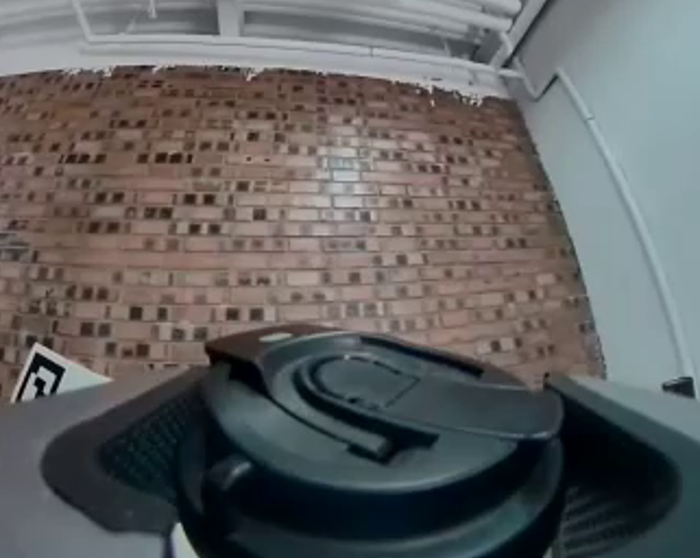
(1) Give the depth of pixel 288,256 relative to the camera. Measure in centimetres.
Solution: 114.6 cm.
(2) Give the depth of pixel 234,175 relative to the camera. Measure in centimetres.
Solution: 119.0 cm.
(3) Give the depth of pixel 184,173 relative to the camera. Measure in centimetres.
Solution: 115.7 cm.
